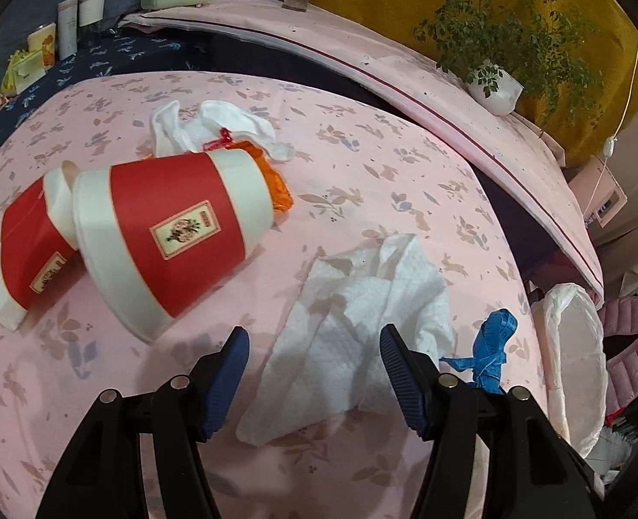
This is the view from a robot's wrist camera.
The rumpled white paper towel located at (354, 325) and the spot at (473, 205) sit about 23 centimeters from each other.
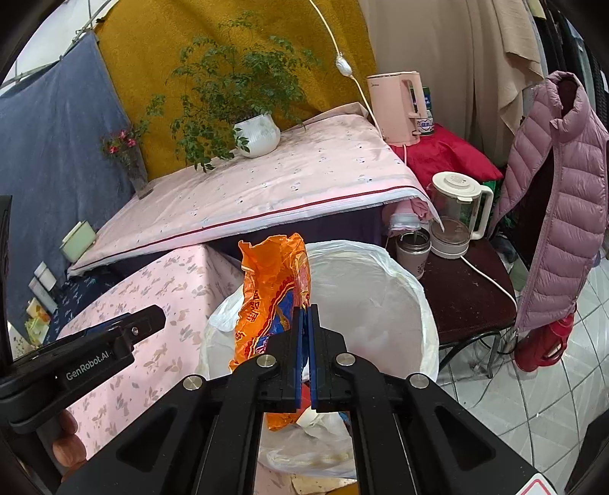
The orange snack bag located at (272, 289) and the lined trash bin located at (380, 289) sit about 18 centimeters from each other.
